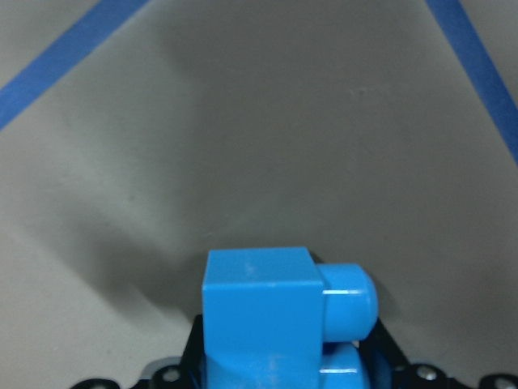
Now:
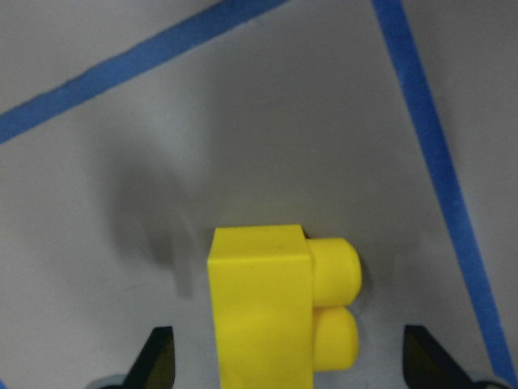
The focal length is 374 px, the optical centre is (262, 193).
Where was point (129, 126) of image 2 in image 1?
out of view
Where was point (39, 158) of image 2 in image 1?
out of view
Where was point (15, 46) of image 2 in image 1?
out of view
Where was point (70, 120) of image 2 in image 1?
out of view
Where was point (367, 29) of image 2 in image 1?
out of view
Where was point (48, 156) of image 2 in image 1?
out of view
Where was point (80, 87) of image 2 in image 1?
out of view
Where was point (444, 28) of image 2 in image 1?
out of view
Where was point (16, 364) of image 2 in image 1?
out of view
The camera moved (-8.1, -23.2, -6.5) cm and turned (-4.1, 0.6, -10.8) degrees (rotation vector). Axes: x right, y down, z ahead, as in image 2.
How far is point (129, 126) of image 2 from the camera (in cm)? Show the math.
In image 1: out of view, so can't triangulate
Estimated depth: about 13.7 cm
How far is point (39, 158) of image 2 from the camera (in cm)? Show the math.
In image 1: out of view, so can't triangulate
Estimated depth: about 14.1 cm
